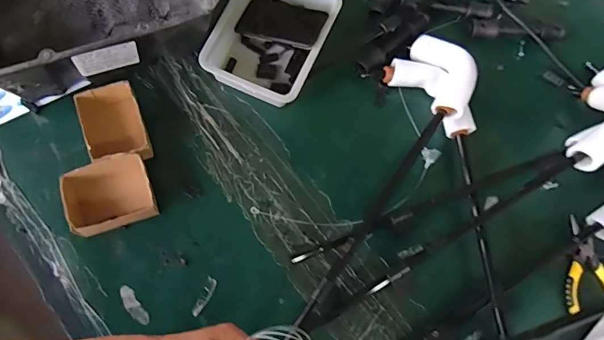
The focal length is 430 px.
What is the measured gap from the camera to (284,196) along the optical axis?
0.73m

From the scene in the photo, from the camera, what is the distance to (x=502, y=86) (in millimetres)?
869

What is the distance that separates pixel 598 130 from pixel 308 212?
0.45 meters

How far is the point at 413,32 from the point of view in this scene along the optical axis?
83.0cm

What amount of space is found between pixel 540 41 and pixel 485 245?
40.5 centimetres

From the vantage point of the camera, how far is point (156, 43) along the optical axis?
2.325 feet

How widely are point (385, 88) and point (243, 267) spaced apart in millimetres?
406

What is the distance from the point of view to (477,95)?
863 millimetres

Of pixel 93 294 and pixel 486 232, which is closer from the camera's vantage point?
pixel 93 294

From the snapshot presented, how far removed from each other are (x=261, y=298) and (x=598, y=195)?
1.952ft

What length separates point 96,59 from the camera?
662 millimetres

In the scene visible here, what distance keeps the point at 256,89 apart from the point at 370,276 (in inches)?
14.52

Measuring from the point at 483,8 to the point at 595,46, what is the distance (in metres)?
0.23

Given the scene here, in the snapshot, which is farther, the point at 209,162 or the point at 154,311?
the point at 209,162

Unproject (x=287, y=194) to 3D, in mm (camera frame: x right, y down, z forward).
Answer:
(-27, 43, 732)

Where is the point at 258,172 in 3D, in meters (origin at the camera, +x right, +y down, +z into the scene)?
(-0.077, 0.006, 0.735)

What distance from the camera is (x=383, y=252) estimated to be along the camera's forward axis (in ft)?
2.36

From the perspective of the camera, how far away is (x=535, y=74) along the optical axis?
0.87 m

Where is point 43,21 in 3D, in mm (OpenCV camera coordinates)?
(-493, -282, 779)

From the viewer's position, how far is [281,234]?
70.5 cm

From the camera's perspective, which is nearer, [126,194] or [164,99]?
[126,194]
